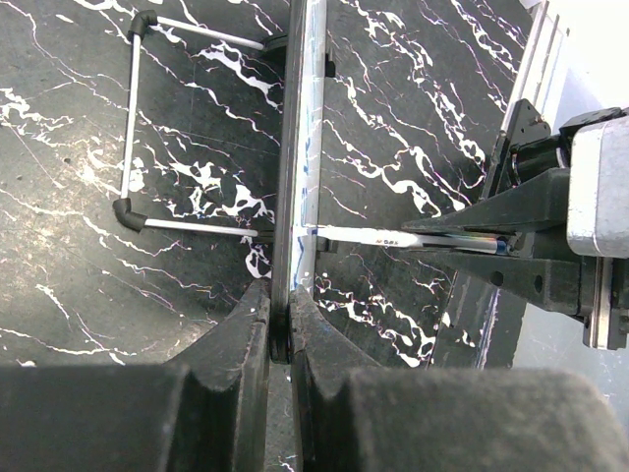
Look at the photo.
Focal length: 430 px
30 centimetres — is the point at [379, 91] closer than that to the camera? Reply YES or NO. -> NO
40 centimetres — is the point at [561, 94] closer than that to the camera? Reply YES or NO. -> NO
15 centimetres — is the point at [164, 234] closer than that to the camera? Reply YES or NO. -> NO
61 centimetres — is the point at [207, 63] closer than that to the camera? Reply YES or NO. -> YES
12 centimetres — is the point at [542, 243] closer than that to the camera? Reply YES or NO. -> NO
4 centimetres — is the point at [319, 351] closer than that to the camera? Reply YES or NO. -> NO
